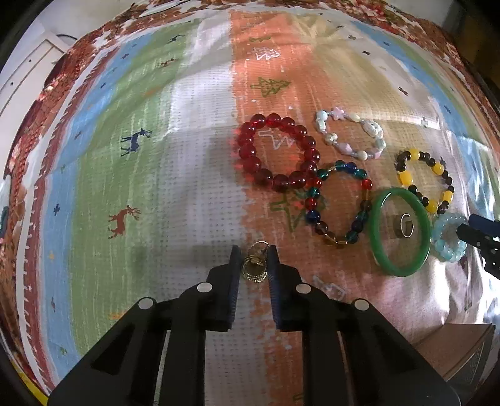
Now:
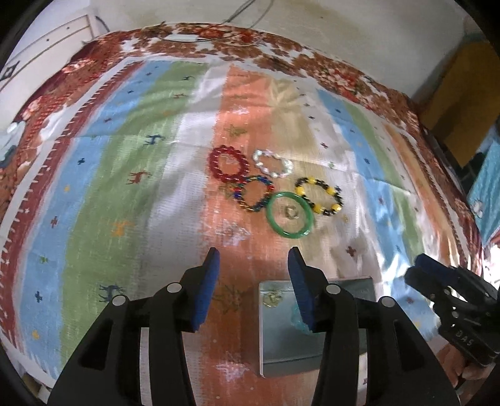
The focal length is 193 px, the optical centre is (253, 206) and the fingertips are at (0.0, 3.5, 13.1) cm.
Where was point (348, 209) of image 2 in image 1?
[457, 194]
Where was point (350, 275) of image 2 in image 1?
[460, 300]
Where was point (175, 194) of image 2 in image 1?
[190, 242]
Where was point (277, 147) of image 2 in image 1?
[349, 100]
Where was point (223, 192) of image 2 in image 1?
[282, 216]
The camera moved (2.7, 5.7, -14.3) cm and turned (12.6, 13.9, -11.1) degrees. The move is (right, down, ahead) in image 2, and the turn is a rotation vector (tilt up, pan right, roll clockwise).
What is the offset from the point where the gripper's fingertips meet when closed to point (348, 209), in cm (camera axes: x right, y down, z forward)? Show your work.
Match in image 1: (457, 194)
Lens distortion: too large to triangulate
Depth ≈ 32.0 cm
Right of the camera ≈ 17.4 cm
Down from the camera ≈ 0.5 cm
Offset = (right, down, depth) - fingertips = (17.4, 0.5, 32.0) - (0.0, 3.5, 13.1) = (17.4, -3.0, 18.9) cm
If I closed now, would that point be between the fingertips? no
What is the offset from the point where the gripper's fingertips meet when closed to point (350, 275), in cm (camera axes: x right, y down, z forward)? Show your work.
Match in image 1: (460, 300)
Lens distortion: too large to triangulate
Depth ≈ 25.5 cm
Right of the camera ≈ 15.0 cm
Down from the camera ≈ 10.6 cm
Offset = (right, down, depth) - fingertips = (15.0, 10.6, 25.5) - (0.0, 3.5, 13.1) = (15.0, 7.1, 12.4) cm
If I closed now, would that point be between the fingertips? no
